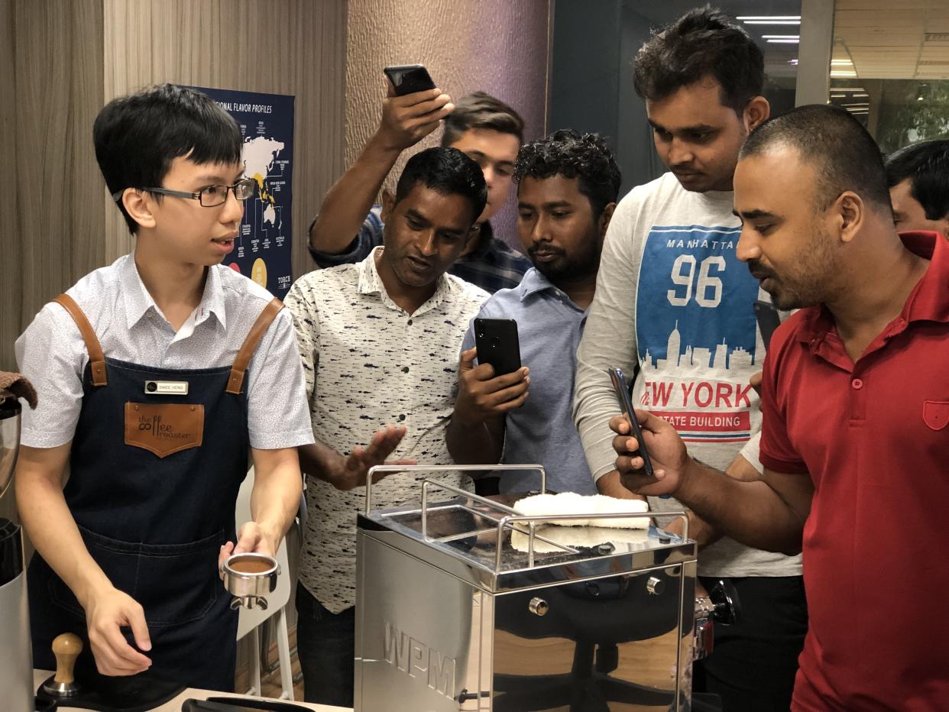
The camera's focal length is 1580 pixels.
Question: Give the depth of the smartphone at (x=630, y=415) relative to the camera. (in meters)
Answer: 1.91 meters

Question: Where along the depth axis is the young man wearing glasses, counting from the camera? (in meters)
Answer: 2.18 meters

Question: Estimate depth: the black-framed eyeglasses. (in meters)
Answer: 2.20 meters

